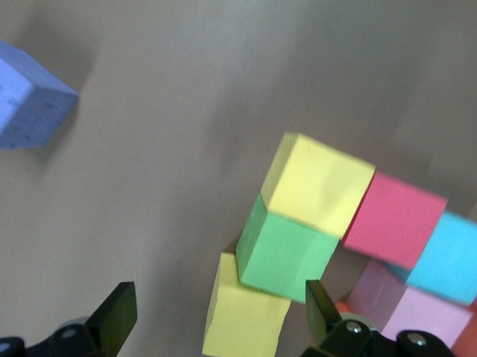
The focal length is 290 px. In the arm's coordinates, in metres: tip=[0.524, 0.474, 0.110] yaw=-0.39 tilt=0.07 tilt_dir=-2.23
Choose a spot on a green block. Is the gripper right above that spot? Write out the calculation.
Green block: pixel (284, 253)
Spot straight below the gripper: (229, 220)
Gap right in the image ≈ 0.044 m
Gap up in the image ≈ -0.006 m
Image right, in the arm's axes = (cos(yaw), sin(yaw)) = (cos(-0.39), sin(-0.39)) = (0.925, -0.380)
Image up, in the arm's axes = (-sin(yaw), cos(yaw)) = (0.380, 0.925)
Move = gap right × image right + gap up × image up = 0.044 × (0.925, -0.380) + (-0.006) × (0.380, 0.925) = (0.038, -0.022) m
New position = tip + move = (0.524, 0.474) + (0.038, -0.022) = (0.562, 0.452) m
Distance to move = √(0.038² + (-0.022)²) = 0.044 m
Lined up (within 0.02 m)? 0.044 ≥ 0.02, so no
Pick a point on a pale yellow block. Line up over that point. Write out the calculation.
Pale yellow block: pixel (315, 185)
Spot straight below the gripper: (229, 220)
Gap right in the image ≈ 0.066 m
Gap up in the image ≈ 0.045 m
Image right, in the arm's axes = (cos(yaw), sin(yaw)) = (cos(-0.39), sin(-0.39)) = (0.925, -0.380)
Image up, in the arm's axes = (-sin(yaw), cos(yaw)) = (0.380, 0.925)
Move = gap right × image right + gap up × image up = 0.066 × (0.925, -0.380) + 0.045 × (0.380, 0.925) = (0.078, 0.017) m
New position = tip + move = (0.524, 0.474) + (0.078, 0.017) = (0.602, 0.491) m
Distance to move = √(0.078² + 0.017²) = 0.080 m
Lined up to begin with (within 0.02 m)? 0.080 ≥ 0.02, so no
